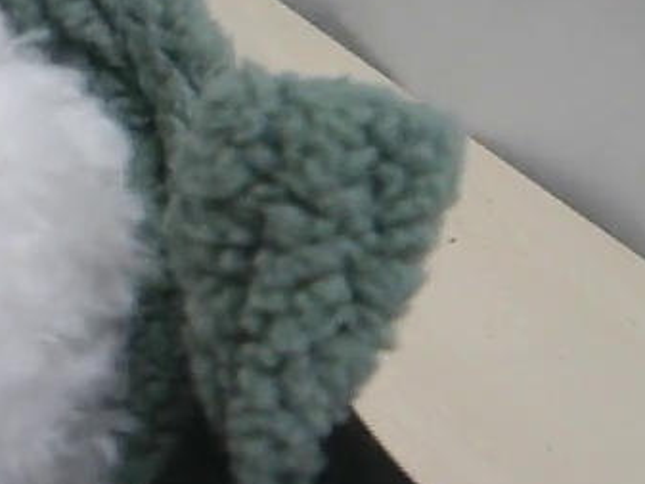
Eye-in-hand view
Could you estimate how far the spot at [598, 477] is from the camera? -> 40.4 cm
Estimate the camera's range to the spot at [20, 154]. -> 14.7 cm
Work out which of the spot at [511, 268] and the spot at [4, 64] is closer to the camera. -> the spot at [4, 64]
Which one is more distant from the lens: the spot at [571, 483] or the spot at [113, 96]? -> the spot at [571, 483]
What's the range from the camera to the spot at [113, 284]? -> 14.7 cm
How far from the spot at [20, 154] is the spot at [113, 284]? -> 2.6 cm
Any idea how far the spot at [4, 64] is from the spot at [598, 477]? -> 32.9 cm
